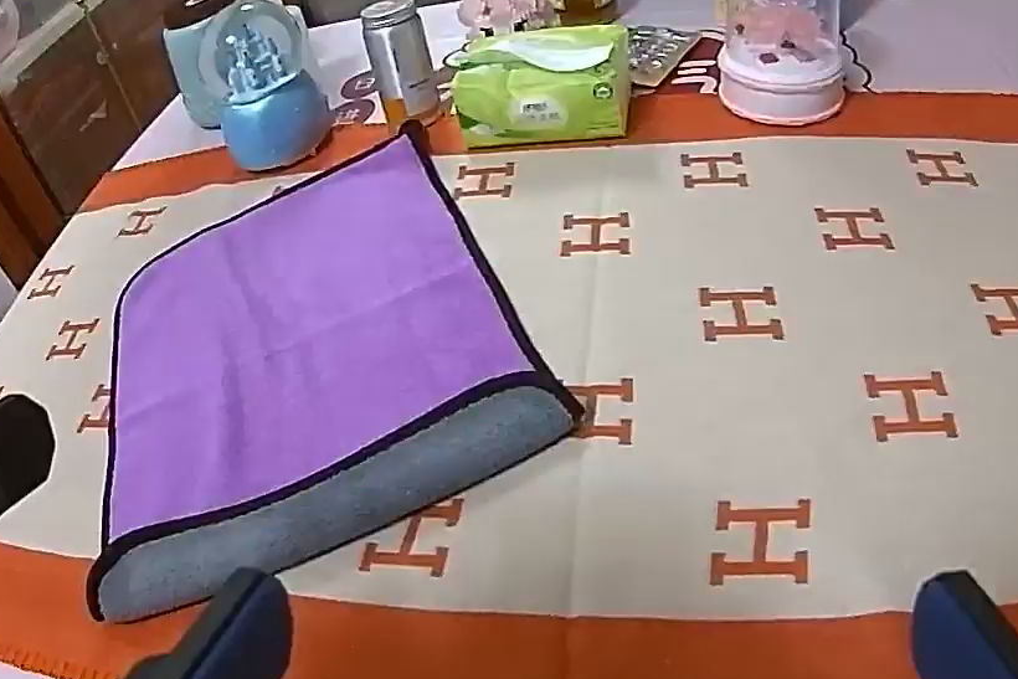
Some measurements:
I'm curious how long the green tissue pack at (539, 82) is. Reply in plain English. It measures roughly 0.140 m.
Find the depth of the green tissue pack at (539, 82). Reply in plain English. Approximately 0.555 m.
